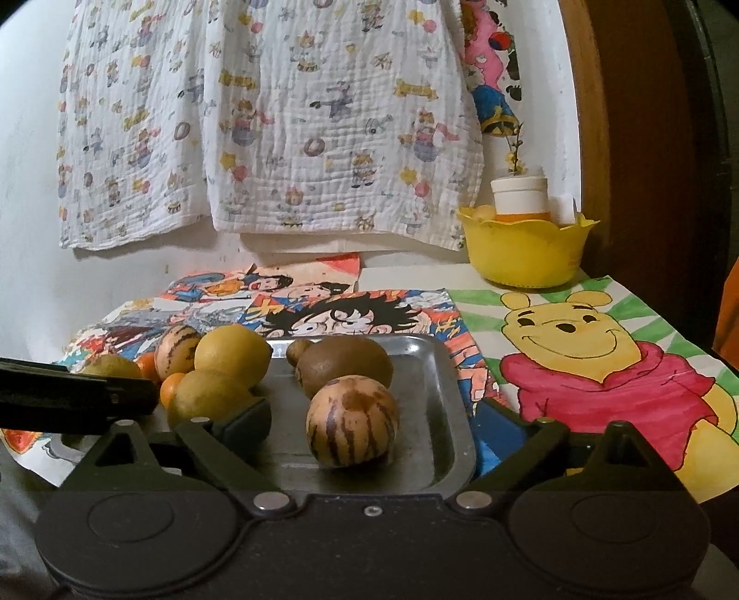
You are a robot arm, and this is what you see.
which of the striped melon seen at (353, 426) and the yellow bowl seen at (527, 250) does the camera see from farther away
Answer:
The yellow bowl
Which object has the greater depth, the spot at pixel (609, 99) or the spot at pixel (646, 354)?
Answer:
The spot at pixel (609, 99)
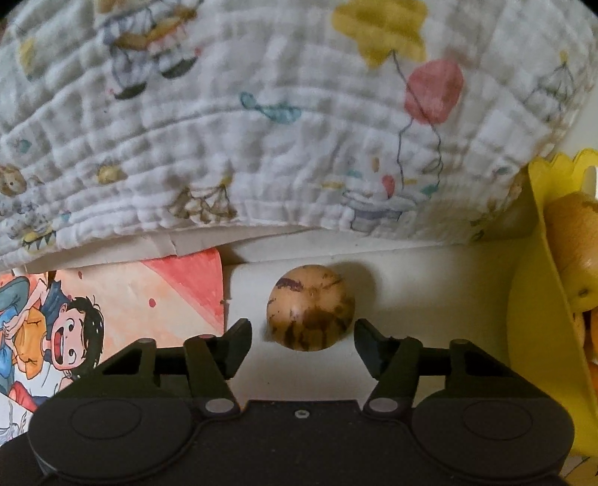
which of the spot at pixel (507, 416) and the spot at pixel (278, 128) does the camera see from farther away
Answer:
The spot at pixel (278, 128)
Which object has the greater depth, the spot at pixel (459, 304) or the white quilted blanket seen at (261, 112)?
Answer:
The spot at pixel (459, 304)
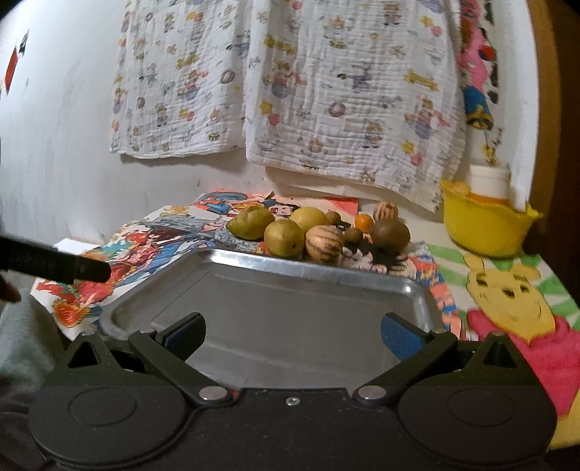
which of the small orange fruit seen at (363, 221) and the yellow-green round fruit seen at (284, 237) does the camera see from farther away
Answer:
The small orange fruit
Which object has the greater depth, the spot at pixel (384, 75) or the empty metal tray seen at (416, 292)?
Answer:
The spot at pixel (384, 75)
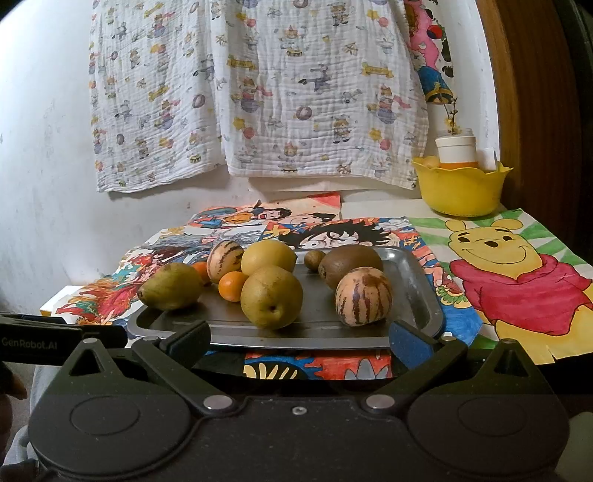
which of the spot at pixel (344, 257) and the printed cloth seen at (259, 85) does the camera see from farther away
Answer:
The printed cloth seen at (259, 85)
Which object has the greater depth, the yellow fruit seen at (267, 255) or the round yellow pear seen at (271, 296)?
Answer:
The yellow fruit
